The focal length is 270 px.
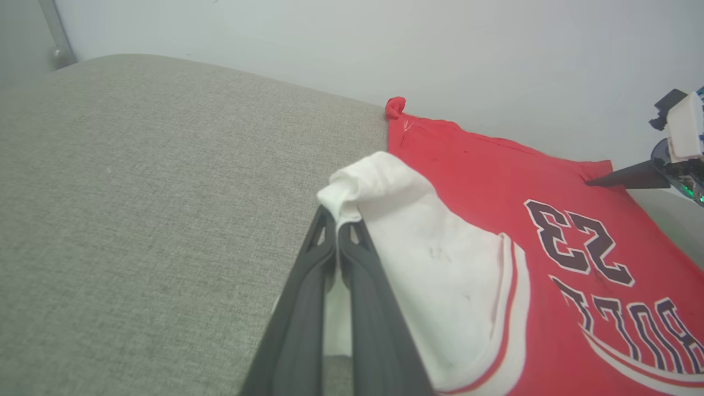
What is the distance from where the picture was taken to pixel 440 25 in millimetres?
480

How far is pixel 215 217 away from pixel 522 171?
335mm

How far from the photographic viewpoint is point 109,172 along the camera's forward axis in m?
0.187

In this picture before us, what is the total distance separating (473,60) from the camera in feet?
1.684

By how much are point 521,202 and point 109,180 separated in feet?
1.164

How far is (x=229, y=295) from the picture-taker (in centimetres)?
14.7

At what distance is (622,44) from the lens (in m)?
0.471

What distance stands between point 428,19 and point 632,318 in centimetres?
49.6

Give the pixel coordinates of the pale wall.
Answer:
(329, 43)

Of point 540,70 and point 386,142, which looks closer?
point 386,142

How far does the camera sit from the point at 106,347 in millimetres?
118

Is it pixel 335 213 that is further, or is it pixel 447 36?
pixel 447 36

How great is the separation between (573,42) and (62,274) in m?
0.728

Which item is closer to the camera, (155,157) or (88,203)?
(88,203)

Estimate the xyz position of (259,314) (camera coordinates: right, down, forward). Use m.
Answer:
(-0.049, 0.068, 0.144)

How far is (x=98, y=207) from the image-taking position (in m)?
0.166

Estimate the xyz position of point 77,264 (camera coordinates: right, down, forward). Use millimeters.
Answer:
(-148, 42, 139)

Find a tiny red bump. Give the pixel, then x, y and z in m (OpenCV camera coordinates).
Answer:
[395,106], at (0.060, -0.109, 0.359)

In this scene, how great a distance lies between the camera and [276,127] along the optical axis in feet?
0.905
